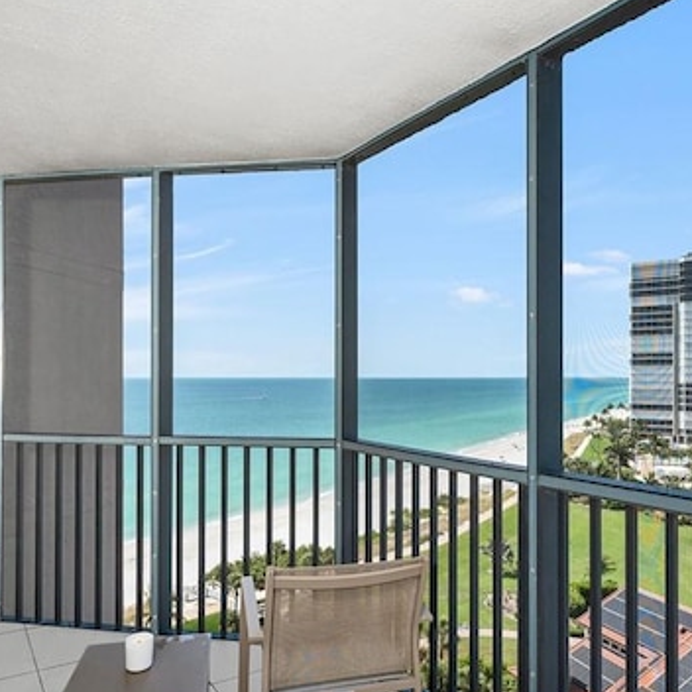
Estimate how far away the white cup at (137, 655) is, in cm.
192.6
